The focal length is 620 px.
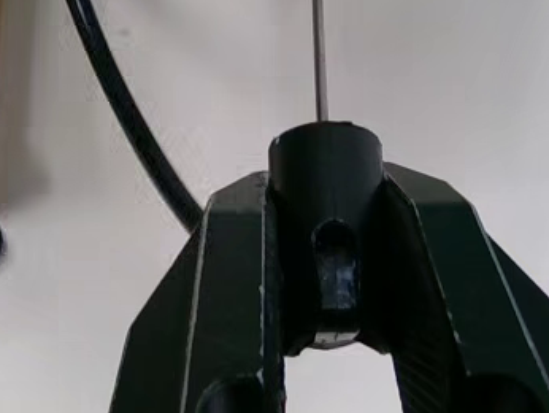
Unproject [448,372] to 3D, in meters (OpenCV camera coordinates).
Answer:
(0.017, 0.016, 0.064)

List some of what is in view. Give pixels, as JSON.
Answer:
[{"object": "needle", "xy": [318, 51]}]

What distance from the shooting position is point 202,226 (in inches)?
3.11

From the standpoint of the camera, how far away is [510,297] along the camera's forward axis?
0.068 meters

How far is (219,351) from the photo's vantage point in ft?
0.205

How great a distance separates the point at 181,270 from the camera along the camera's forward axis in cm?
7.4

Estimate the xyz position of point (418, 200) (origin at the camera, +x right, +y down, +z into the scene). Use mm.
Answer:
(18, -1, 80)

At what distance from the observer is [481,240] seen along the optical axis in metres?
0.074

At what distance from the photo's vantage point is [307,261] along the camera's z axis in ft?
0.268

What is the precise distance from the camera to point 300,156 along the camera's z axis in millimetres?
88

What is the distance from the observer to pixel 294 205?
8.5 centimetres
